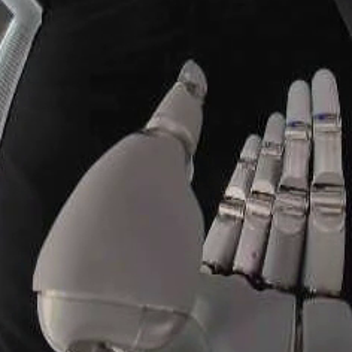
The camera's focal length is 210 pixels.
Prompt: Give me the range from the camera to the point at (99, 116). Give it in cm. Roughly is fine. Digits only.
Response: 78

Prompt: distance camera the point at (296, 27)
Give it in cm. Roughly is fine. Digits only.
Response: 61

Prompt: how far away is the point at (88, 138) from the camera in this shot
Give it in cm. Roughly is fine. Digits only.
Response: 77

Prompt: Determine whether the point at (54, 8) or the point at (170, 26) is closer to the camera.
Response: point at (170, 26)

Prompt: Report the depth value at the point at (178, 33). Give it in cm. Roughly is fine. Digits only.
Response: 76

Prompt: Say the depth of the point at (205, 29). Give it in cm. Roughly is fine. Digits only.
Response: 73

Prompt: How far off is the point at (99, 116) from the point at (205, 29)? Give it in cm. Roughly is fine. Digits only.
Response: 52

